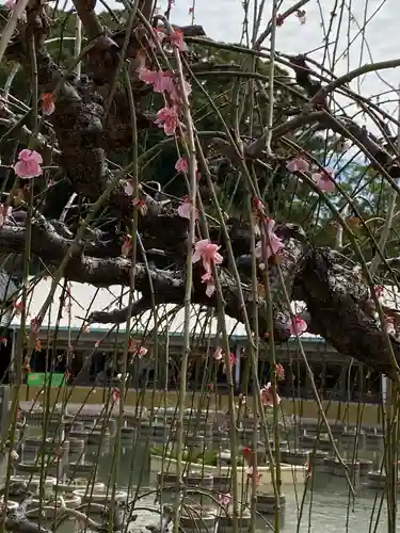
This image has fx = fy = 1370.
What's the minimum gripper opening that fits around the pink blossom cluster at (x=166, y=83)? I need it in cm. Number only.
4
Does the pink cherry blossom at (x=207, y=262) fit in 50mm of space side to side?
Yes.
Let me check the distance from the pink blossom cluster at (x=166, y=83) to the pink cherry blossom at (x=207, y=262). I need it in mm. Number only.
163
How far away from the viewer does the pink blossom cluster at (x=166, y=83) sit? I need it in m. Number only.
1.21
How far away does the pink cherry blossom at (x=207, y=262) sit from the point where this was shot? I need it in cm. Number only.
119
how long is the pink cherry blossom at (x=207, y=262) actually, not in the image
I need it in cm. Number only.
5
